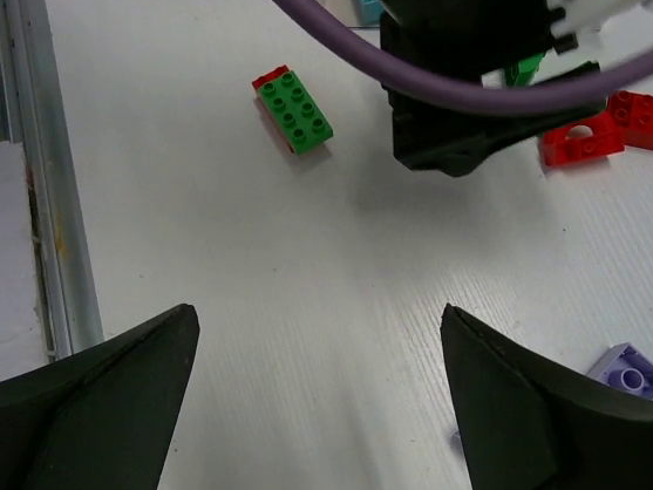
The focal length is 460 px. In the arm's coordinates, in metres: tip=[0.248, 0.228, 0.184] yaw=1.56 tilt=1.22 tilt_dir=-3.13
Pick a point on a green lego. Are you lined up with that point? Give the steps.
Green lego: pixel (518, 76)
Going straight down, the gripper lands at: (345, 373)
Error right in the image: about 0.131 m
Error up in the image: about 0.210 m
Image right, in the arm's axes = (cos(yaw), sin(yaw)) = (cos(1.56), sin(1.56)) = (0.011, 1.000)
Image up, in the arm's axes = (-sin(yaw), cos(yaw)) = (-1.000, 0.011)
Move = error right * image right + error up * image up = 0.131 * (0.011, 1.000) + 0.210 * (-1.000, 0.011) = (-0.209, 0.133) m
Goal = tip + move = (0.248, 0.228) + (-0.209, 0.133) = (0.039, 0.361) m
Length of the move = sqrt((-0.209)^2 + 0.133^2) = 0.248 m
Lined up (within 0.02 m)? 0.248 >= 0.02, so no
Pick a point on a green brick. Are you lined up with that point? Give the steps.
Green brick: pixel (305, 127)
Going straight down, the gripper lands at: (345, 373)
Error right in the image: about -0.028 m
Error up in the image: about 0.174 m
Image right, in the arm's axes = (cos(yaw), sin(yaw)) = (cos(1.56), sin(1.56)) = (0.011, 1.000)
Image up, in the arm's axes = (-sin(yaw), cos(yaw)) = (-1.000, 0.011)
Move = error right * image right + error up * image up = -0.028 * (0.011, 1.000) + 0.174 * (-1.000, 0.011) = (-0.174, -0.026) m
Goal = tip + move = (0.248, 0.228) + (-0.174, -0.026) = (0.074, 0.202) m
Length of the move = sqrt((-0.174)^2 + (-0.026)^2) = 0.176 m
Lined up (within 0.02 m)? 0.176 >= 0.02, so no
